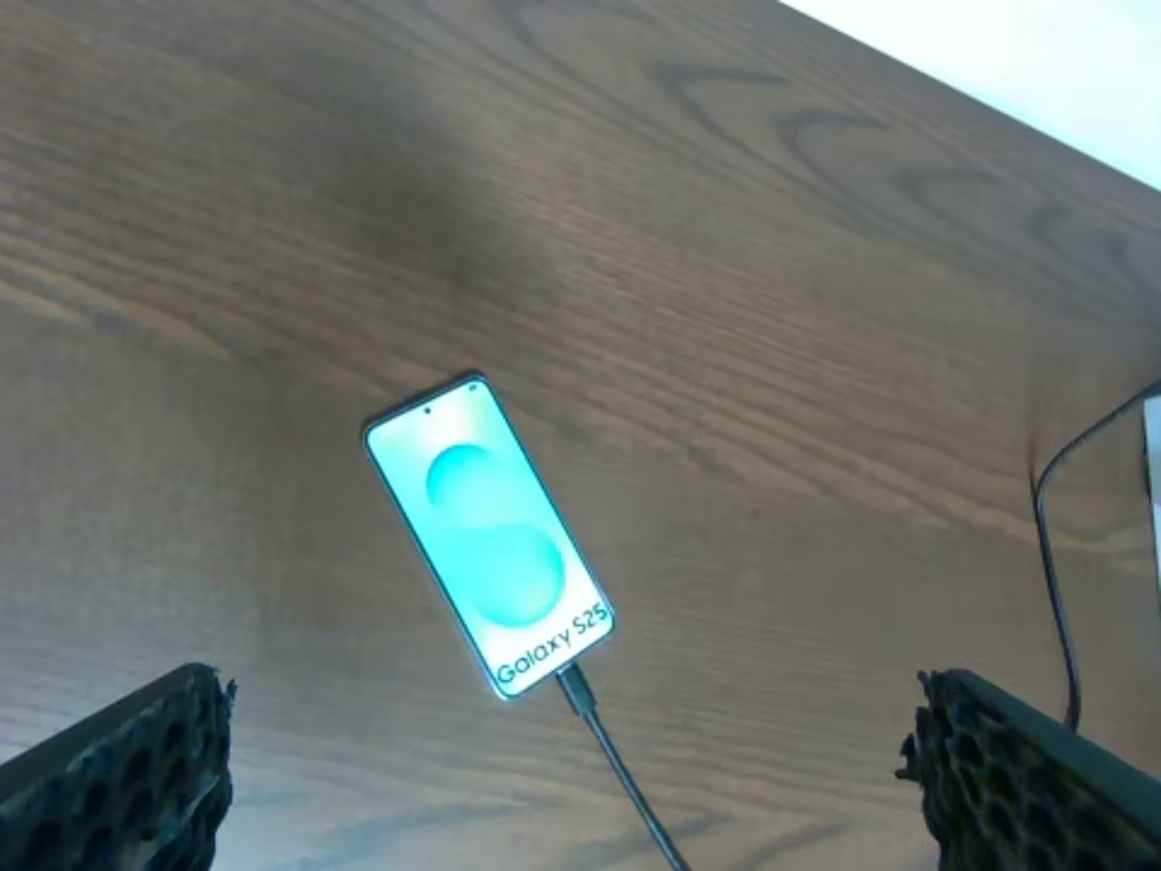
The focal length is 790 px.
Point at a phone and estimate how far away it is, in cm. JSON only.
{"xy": [446, 448], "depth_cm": 38.3}
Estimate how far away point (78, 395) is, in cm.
33.2
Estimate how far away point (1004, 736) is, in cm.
9.2
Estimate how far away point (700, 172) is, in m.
0.491
